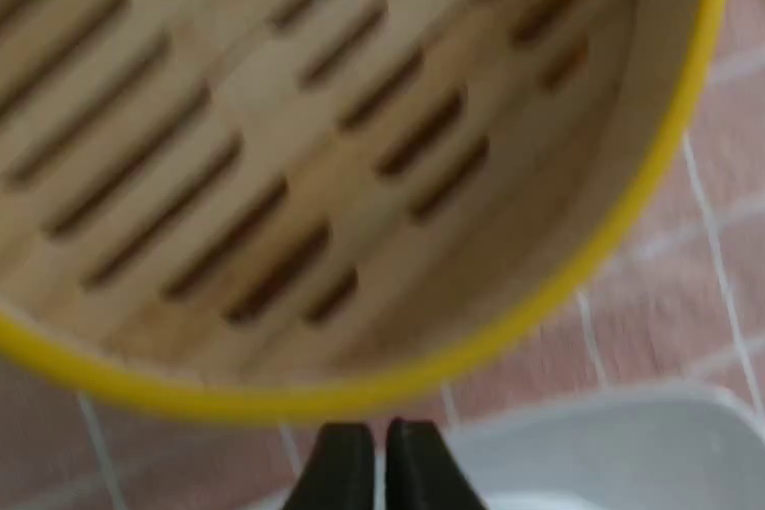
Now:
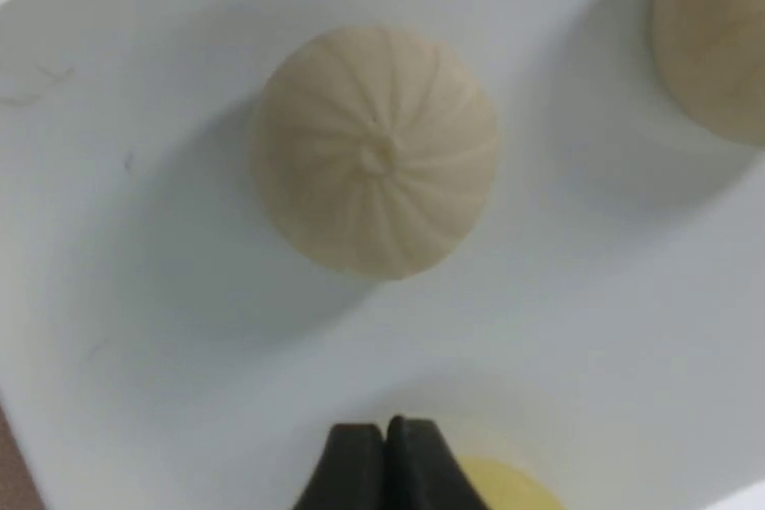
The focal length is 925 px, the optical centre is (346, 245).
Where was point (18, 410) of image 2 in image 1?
out of view
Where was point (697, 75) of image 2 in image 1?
out of view
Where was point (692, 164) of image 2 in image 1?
out of view
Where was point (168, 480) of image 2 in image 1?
out of view
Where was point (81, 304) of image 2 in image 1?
out of view
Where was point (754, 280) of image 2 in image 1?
out of view
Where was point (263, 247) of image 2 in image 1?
out of view
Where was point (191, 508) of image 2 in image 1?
out of view
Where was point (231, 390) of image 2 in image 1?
out of view
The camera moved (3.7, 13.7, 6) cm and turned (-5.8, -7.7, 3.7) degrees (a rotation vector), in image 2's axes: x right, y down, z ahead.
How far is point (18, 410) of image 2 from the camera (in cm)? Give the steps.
In image 1: out of view, so can't triangulate
Estimated depth ≈ 20.6 cm
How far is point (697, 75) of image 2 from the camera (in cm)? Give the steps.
In image 1: out of view, so can't triangulate
Estimated depth ≈ 19.0 cm
